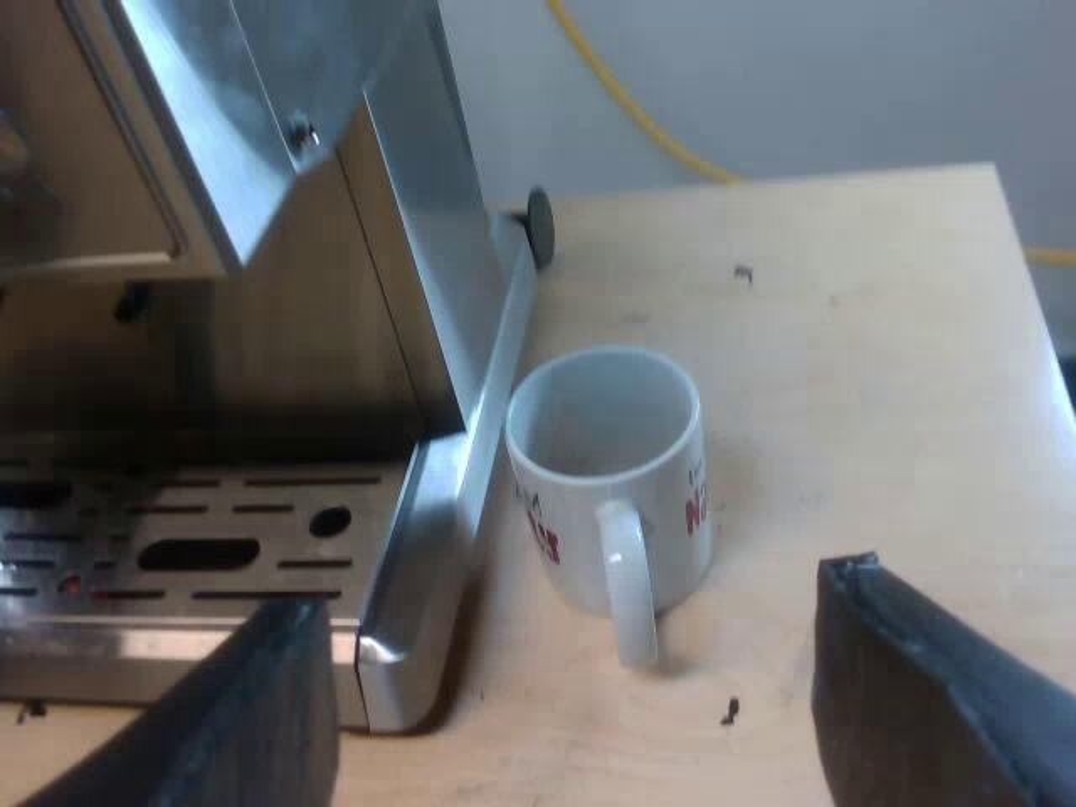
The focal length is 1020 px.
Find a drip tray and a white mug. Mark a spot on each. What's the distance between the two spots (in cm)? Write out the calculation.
Drip tray: at (278, 535), depth ≈ 45.1 cm
White mug: at (607, 454), depth ≈ 47.3 cm
Difference in the image plane ≈ 15.0 cm
Depth difference = 47.3 − 45.1 = 2.2 cm
Total distance = √(difference in the image plane² + depth difference²) = √(15.0² + 2.2²) = 15.2 cm
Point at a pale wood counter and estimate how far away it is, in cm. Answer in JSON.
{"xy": [875, 353], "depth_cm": 55.9}
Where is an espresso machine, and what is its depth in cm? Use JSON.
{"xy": [253, 101], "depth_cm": 30.6}
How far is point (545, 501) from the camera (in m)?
0.41
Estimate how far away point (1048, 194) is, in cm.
119.4
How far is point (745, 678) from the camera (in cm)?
42.9
